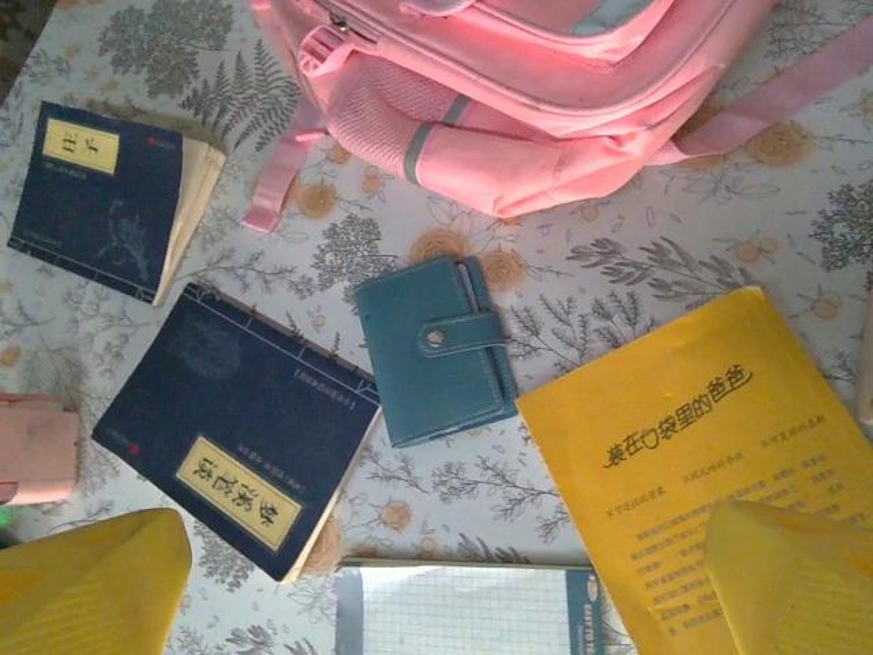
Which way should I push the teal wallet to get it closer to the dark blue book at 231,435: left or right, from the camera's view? left
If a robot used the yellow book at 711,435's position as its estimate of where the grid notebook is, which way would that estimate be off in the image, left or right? right
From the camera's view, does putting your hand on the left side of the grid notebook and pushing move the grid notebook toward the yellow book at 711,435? yes
